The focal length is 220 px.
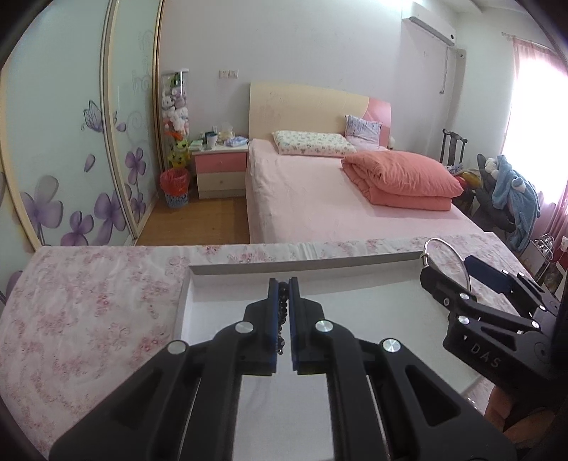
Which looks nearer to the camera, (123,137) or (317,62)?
(123,137)

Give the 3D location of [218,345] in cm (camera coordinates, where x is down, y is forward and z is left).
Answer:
(3.8, 6.4, 2.2)

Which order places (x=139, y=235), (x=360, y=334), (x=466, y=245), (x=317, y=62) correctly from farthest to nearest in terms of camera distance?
(x=317, y=62), (x=139, y=235), (x=466, y=245), (x=360, y=334)

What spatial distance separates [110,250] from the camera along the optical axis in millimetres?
270

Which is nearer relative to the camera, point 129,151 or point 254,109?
point 129,151

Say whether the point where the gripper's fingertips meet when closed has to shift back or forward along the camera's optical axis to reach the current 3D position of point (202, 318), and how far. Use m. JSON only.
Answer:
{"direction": "forward", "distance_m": 0.077}

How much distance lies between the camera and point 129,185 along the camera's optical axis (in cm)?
124.3

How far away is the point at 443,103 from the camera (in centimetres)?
193.5

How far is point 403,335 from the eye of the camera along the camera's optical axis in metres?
0.20

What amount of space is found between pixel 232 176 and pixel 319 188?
2.935 feet

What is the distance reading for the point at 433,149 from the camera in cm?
234.4

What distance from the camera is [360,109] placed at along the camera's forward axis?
1861 millimetres

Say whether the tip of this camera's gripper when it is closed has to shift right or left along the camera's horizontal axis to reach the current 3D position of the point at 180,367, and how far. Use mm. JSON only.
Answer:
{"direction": "left", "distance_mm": 31}

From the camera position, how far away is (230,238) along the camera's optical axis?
1.48 meters

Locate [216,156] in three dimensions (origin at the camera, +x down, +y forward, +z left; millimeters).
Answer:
(-613, 1662, 547)

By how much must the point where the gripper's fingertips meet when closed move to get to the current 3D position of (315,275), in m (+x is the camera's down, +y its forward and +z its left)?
(0.018, 0.126, -0.039)

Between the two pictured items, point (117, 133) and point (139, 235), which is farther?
point (139, 235)

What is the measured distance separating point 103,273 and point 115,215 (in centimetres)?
119.6

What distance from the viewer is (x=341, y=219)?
38.29 inches

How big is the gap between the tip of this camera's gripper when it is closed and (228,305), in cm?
12.1

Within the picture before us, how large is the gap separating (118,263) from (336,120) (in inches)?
84.33

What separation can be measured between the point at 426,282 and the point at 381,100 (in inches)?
95.28

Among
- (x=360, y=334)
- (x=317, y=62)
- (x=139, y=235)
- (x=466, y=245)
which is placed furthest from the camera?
(x=317, y=62)

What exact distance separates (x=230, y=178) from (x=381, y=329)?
177.1 centimetres

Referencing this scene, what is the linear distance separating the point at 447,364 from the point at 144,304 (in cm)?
36.6

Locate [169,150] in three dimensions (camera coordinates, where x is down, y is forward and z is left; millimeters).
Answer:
(-753, 1728, 1057)

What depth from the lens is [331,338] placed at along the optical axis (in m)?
0.07
